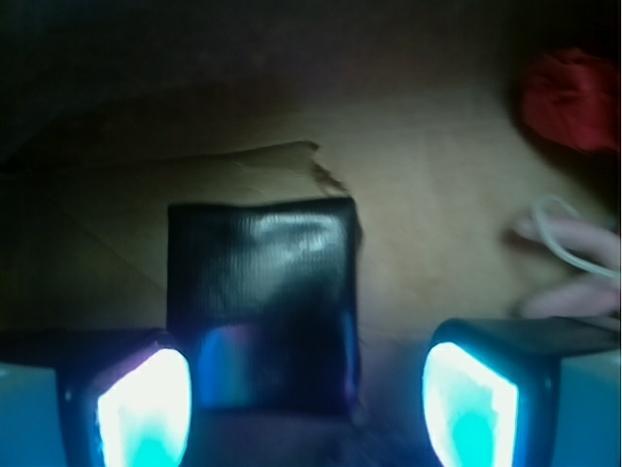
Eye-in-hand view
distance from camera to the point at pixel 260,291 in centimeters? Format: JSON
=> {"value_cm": 7.0}
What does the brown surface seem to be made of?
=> It seems to be made of cardboard.
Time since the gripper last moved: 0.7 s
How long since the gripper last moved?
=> The gripper last moved 0.7 s ago.
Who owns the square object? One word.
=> Unknown
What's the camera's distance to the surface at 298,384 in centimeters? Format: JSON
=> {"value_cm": 6.8}
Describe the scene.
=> A dark, shiny, square object lies on a brown surface in dim light. Two gripper tips glowing bright cyan and white come in from the lower corners. At the right edge there is a crumpled red item, with part of a hand and a thin pale loop below it.
